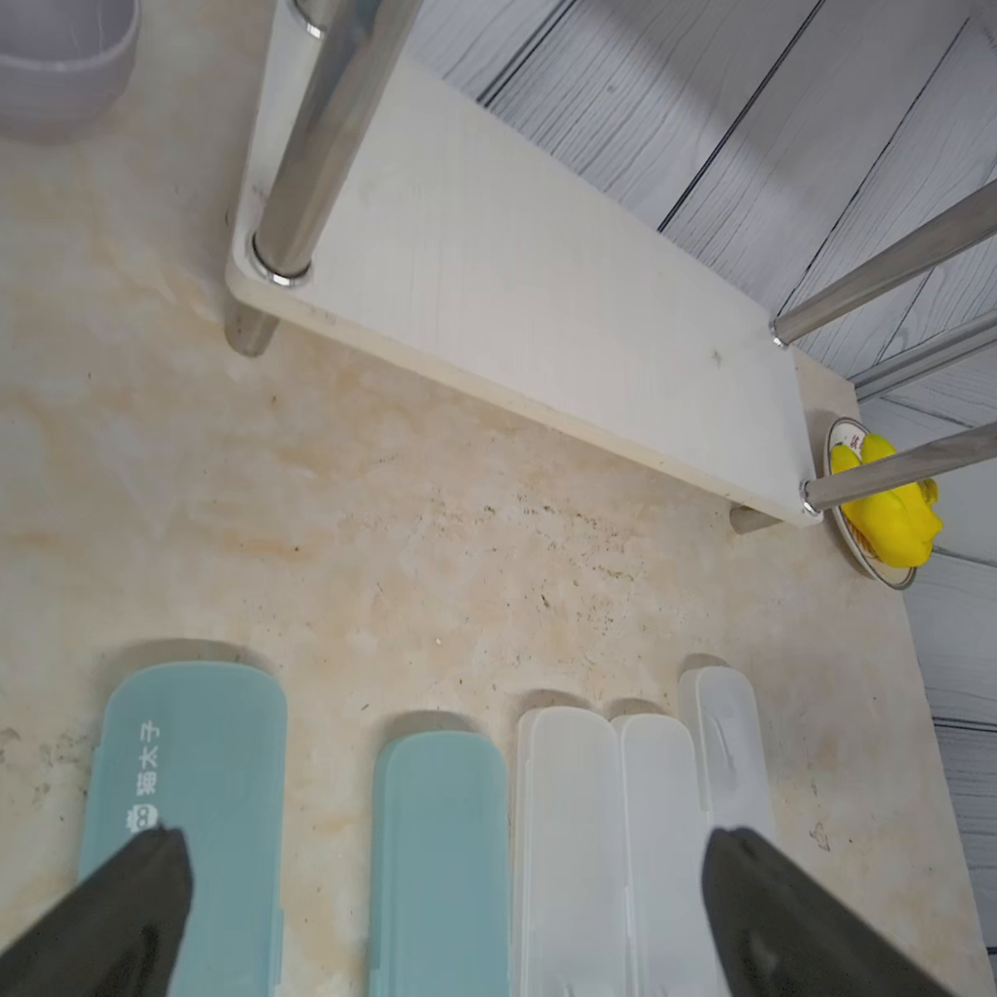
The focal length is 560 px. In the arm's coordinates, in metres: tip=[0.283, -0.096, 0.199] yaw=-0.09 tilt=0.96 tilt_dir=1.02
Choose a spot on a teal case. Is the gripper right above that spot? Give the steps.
Teal case: pixel (440, 794)
Spot straight below the gripper: (211, 790)
Gap right in the picture ~ 0.113 m
Gap up in the picture ~ -0.005 m
Picture right, in the arm's axes = (cos(yaw), sin(yaw)) = (cos(-0.09), sin(-0.09)) = (0.996, -0.090)
Picture up, in the arm's axes = (-sin(yaw), cos(yaw)) = (0.090, 0.996)
Move = gap right * picture right + gap up * picture up = 0.113 * (0.996, -0.090) + (-0.005) * (0.090, 0.996) = (0.112, -0.015) m
Target = tip + move = (0.283, -0.096) + (0.112, -0.015) = (0.395, -0.111) m
Length of the move = sqrt(0.112**2 + (-0.015)**2) = 0.113 m
Lined up (within 0.02 m)? 0.113 >= 0.02, so no
